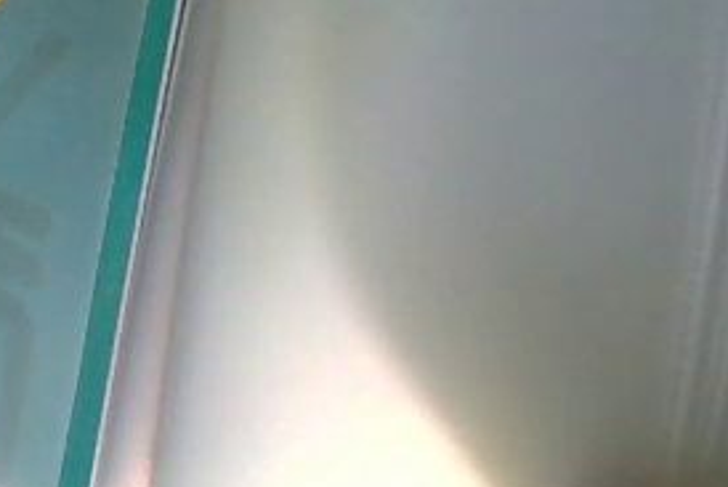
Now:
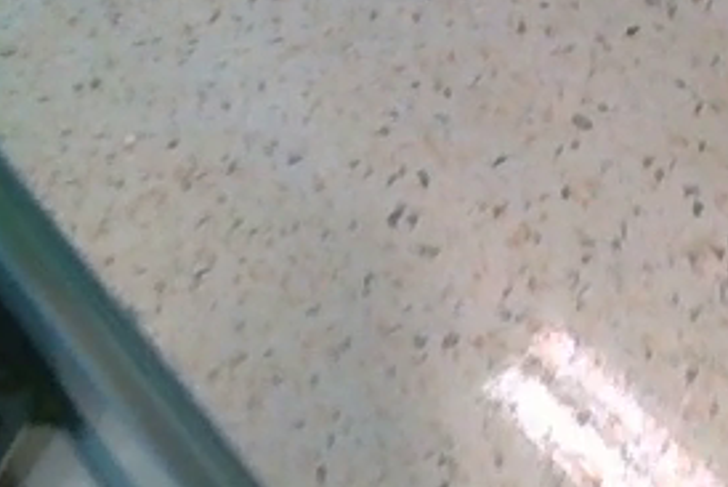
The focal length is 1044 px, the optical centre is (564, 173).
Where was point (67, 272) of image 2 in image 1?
out of view
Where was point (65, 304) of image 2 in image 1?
out of view
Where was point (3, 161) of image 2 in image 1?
out of view
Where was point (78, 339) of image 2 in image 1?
out of view
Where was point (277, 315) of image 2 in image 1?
out of view
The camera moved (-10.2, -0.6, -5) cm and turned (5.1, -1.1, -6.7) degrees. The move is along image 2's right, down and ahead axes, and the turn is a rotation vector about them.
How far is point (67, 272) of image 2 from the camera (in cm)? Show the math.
In image 1: out of view, so can't triangulate
Depth by eye ~ 27.0 cm
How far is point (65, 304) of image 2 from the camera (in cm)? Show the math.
In image 1: out of view, so can't triangulate
Depth by eye ~ 26.9 cm
